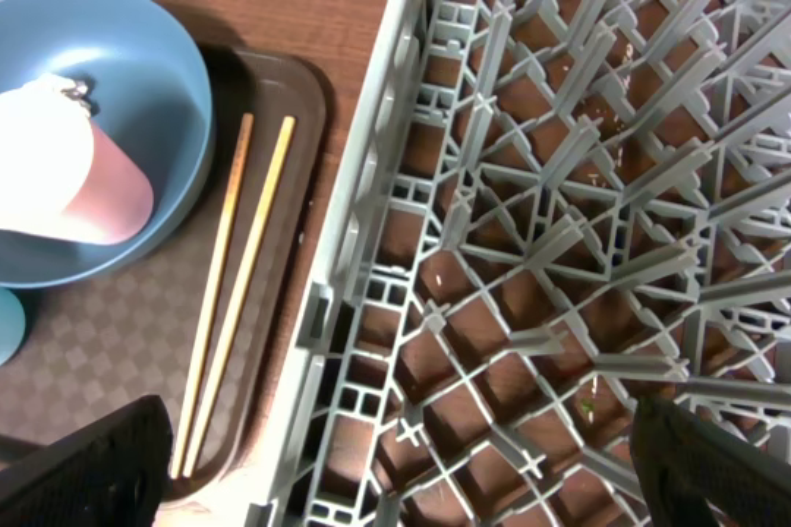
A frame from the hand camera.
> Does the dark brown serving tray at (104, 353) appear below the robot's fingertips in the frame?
No.
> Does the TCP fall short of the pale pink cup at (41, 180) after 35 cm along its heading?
No
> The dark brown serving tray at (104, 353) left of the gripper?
Yes
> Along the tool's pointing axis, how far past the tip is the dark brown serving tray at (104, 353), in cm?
18.1 cm forward.
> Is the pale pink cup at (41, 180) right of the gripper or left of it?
Left.
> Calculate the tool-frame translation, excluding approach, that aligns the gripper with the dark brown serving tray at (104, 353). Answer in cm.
18.7 cm left and 11.0 cm down.
